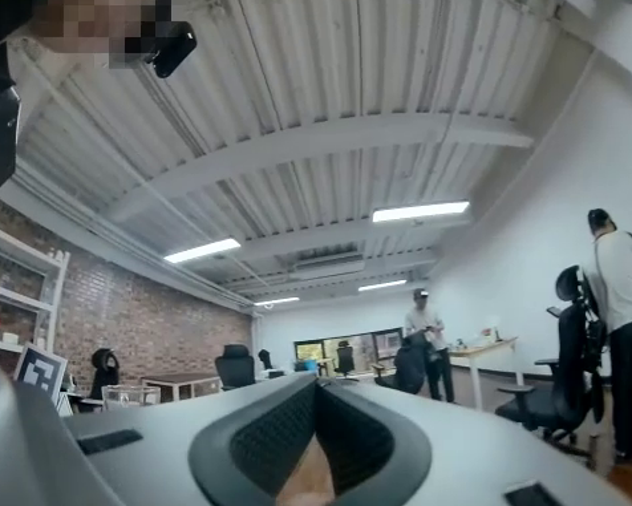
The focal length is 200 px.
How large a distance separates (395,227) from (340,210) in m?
0.90

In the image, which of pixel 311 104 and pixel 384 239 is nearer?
pixel 311 104

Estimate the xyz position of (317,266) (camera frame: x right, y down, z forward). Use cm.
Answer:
(3.8, 25.0, 379.1)

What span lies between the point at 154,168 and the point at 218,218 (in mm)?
1097

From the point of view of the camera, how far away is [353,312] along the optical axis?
5233mm

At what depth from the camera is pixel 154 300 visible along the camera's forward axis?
272.7 cm

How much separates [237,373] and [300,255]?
252.1 centimetres

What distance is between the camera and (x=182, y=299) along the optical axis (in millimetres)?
3406

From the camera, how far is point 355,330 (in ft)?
16.68

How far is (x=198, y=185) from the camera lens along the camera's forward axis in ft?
5.77

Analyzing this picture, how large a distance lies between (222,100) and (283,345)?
17.938 feet

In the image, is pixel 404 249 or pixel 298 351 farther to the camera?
pixel 298 351

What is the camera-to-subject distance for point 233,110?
4.784 ft

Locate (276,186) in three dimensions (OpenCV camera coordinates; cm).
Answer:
(-46.6, -80.1, 233.8)

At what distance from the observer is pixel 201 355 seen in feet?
11.26

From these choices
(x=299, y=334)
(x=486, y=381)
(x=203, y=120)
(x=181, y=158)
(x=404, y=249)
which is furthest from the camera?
(x=299, y=334)

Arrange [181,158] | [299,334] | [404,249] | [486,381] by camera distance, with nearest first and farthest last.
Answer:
[181,158] < [486,381] < [404,249] < [299,334]

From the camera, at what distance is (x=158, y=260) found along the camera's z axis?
8.684ft

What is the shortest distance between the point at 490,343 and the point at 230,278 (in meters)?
5.03

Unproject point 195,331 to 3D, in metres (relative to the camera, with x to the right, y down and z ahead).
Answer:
(-2.459, 1.554, 3.507)

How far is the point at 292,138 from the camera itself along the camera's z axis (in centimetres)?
164.2

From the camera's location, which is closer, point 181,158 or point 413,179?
point 181,158

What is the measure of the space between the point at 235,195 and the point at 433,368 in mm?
3225
